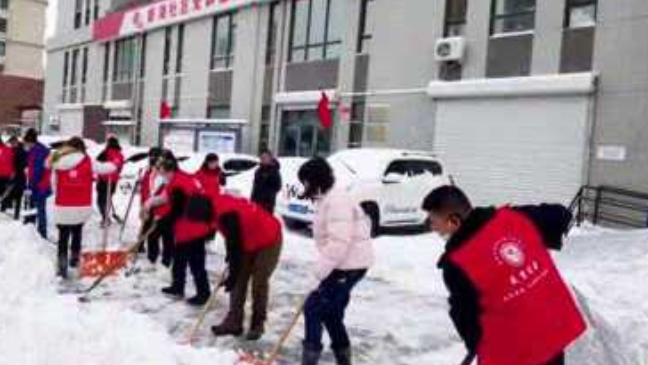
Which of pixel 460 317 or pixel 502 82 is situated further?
pixel 502 82

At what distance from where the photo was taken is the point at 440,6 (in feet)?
51.8

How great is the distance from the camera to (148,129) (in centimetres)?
2527

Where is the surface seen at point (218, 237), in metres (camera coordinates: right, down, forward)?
(-1.84, 0.95, 9.94)

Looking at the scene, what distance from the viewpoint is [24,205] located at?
1061cm

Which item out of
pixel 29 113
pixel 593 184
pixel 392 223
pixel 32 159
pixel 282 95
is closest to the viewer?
pixel 32 159

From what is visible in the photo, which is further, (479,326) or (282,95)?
(282,95)

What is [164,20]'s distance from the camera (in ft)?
80.3

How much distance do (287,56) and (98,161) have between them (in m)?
11.1

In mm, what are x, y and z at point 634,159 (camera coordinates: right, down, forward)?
(6070, -487, 12704)

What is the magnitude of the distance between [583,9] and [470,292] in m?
12.7

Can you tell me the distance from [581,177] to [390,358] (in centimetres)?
961

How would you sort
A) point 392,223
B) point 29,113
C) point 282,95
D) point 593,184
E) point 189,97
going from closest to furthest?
point 392,223
point 593,184
point 282,95
point 189,97
point 29,113

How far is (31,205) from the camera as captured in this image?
9.62 m

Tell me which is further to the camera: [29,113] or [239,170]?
[29,113]

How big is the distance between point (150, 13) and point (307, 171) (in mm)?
23380

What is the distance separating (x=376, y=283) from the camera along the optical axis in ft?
26.1

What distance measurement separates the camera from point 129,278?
6724 millimetres

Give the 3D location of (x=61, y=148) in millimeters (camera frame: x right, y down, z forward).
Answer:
(-3005, -386, 6299)

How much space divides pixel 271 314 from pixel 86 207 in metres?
2.48

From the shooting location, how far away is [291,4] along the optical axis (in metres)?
19.6

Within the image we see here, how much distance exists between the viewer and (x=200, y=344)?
490 centimetres

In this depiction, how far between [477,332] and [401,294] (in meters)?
4.67
